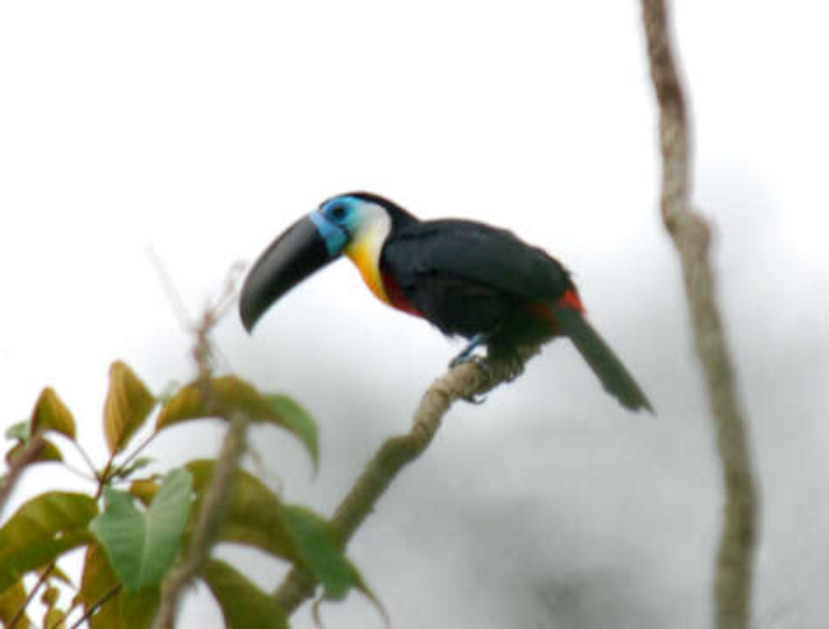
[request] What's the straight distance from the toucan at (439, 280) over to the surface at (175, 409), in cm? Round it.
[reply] About 69 centimetres, straight-line.
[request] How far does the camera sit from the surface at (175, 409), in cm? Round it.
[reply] The camera is 122 centimetres from the surface at (175, 409).
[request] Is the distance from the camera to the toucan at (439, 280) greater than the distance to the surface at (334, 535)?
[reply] Yes
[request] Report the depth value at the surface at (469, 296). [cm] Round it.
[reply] It's roughly 186 centimetres from the lens.
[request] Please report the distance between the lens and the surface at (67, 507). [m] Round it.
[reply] About 1.19 metres from the camera.
